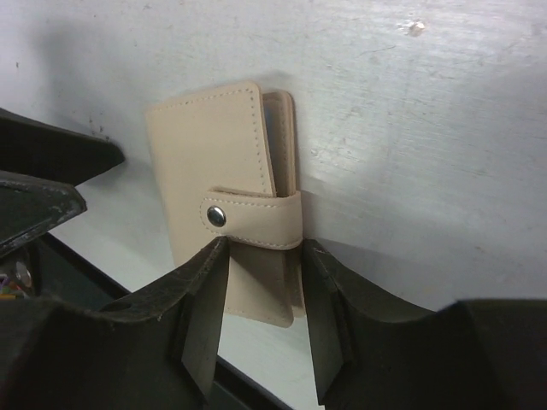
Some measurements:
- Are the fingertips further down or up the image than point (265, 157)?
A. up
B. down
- B. down
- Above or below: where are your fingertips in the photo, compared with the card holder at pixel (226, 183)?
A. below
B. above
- A. below
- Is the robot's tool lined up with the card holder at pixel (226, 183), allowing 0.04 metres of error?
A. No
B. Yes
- B. Yes
